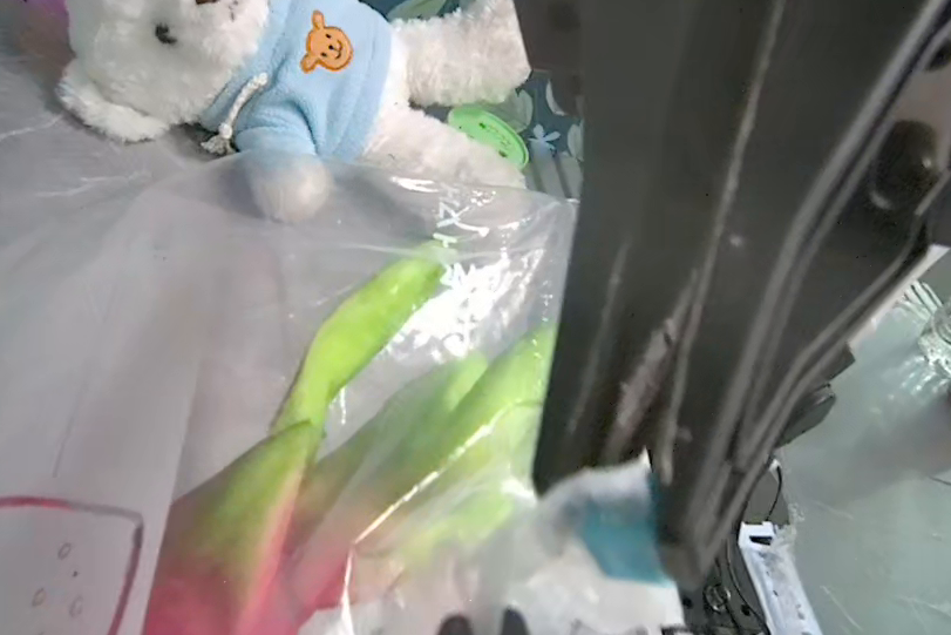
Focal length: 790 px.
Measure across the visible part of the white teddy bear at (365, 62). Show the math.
Actual size ≈ 30.2 cm
Edge pixels: (69, 35), (526, 77)
Apparent size = √((526 - 69)² + (77 - 35)²) = 459 px
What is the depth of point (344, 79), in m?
0.514
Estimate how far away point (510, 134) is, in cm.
61.0
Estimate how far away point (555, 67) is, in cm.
12.6
